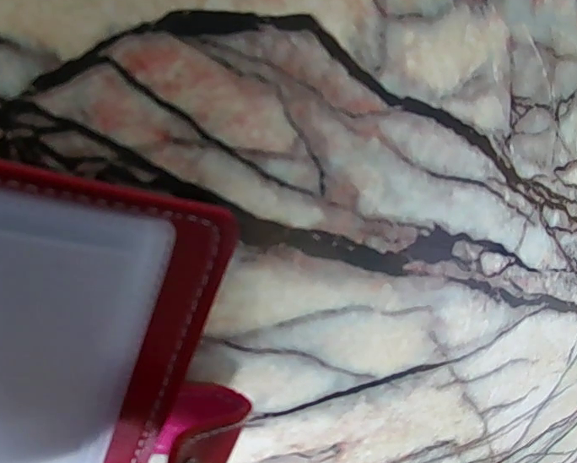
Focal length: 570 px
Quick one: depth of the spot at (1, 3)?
About 71 mm.
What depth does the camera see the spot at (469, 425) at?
About 209 mm.
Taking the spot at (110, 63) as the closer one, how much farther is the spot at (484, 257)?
About 78 mm.
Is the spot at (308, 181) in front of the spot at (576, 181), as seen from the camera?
Yes.
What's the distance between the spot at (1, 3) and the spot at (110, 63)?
About 20 mm.
